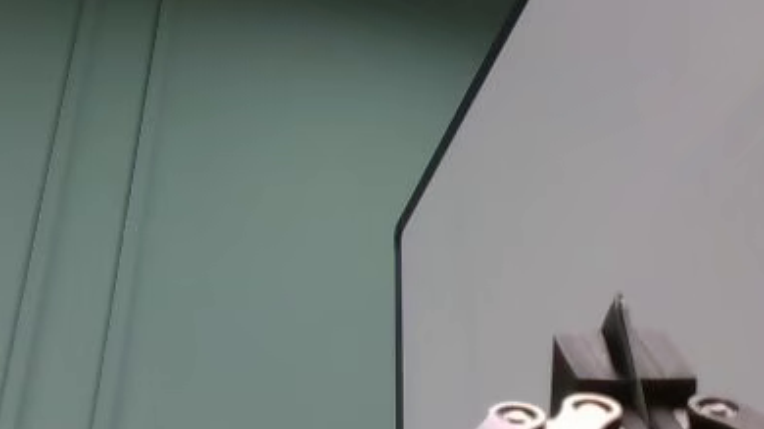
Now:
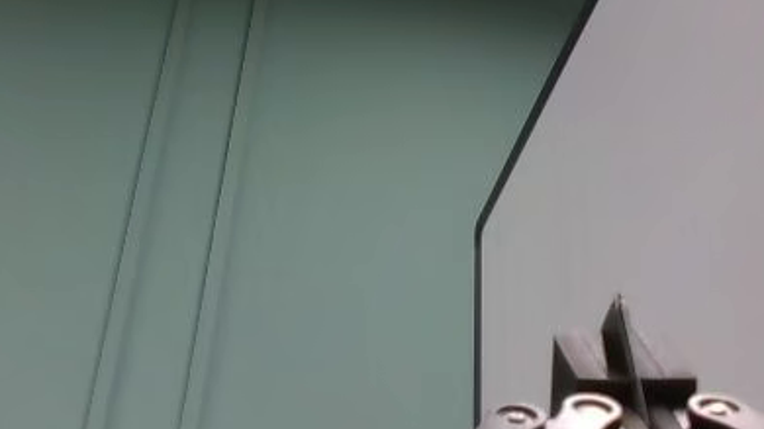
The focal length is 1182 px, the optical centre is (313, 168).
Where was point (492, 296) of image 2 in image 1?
[414, 297]
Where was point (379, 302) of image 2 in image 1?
[289, 300]
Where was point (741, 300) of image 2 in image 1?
[666, 305]
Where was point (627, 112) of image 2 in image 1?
[551, 125]
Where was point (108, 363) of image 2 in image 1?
[19, 365]
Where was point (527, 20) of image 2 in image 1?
[430, 23]
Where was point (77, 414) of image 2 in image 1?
out of view
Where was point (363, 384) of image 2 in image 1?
[274, 381]
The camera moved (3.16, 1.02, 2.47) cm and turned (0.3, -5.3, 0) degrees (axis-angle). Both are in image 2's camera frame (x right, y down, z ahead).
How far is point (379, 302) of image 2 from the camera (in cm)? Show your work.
Same point in image 1: (289, 300)
Lens distortion: small
Corrected for the turn = (289, 300) rotated by (-0.3, 5.3, 0) degrees = (399, 307)
Parallax in x = 399 - 379 = 20 px
Pixels from centre = 399 - 313 = 86 px
Depth = (focal length * move right - pixels from centre * move ahead) / parallax = (1182 * 3.16 - 86 * 2.47) / 20 = (3735.12 - 212.42) / 20 = 3522.7 / 20 = 176.1 cm
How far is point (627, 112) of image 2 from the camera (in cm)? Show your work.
Same point in image 1: (551, 125)
Lens distortion: small
Corrected for the turn = (551, 125) rotated by (-0.3, 5.3, 0) degrees = (667, 130)
Parallax in x = 667 - 627 = 40 px
Pixels from centre = 667 - 313 = 354 px
Depth = (focal length * move right - pixels from centre * move ahead) / parallax = (1182 * 3.16 - 354 * 2.47) / 40 = (3735.12 - 874.38) / 40 = 2860.74 / 40 = 71.5 cm
